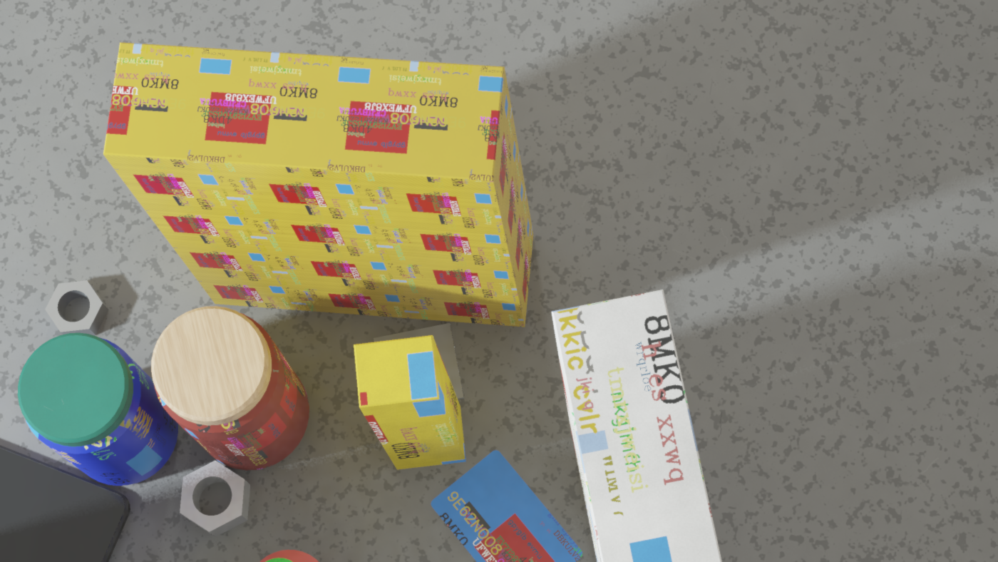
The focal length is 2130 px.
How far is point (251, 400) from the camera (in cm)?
120.1
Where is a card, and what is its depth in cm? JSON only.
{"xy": [502, 517], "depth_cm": 131.4}
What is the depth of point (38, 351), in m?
1.228
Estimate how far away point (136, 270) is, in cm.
137.4
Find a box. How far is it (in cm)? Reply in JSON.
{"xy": [329, 180], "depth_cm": 108.8}
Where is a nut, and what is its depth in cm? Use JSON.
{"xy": [194, 491], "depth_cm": 131.6}
